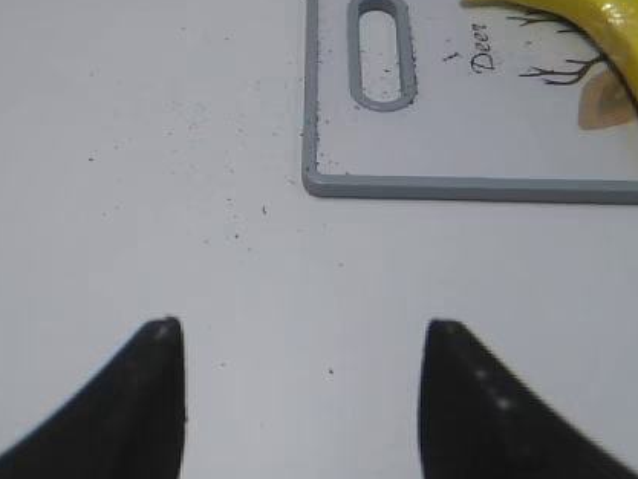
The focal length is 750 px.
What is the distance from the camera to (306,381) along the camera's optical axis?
1.122ft

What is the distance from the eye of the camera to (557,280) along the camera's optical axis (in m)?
0.373

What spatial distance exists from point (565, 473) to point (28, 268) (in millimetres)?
344

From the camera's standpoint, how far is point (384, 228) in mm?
391

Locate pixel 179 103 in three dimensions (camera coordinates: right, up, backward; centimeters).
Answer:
(-8.4, 8.2, -44.5)

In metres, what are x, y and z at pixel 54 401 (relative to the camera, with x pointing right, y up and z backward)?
(-0.117, -0.071, -0.337)

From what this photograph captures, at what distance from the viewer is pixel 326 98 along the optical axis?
17.38 inches

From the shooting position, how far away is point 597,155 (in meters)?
0.413

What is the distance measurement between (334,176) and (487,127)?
0.309ft

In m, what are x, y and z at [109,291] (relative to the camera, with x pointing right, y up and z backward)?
(-0.103, -0.026, -0.370)

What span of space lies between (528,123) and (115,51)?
10.26 inches

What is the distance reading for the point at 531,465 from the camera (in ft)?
0.267

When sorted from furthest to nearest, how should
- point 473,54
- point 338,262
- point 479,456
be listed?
point 473,54 > point 338,262 > point 479,456

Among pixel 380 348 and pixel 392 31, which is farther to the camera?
pixel 392 31

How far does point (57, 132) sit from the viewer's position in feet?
1.420

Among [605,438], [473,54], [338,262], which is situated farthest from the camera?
[473,54]

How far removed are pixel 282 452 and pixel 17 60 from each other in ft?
1.008

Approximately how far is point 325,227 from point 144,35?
0.644 feet

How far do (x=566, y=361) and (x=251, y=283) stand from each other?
149mm

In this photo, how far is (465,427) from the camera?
9.9cm

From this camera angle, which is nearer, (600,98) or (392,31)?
(600,98)

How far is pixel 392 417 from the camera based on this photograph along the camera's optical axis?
0.333 meters

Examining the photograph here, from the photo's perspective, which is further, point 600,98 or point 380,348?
point 600,98
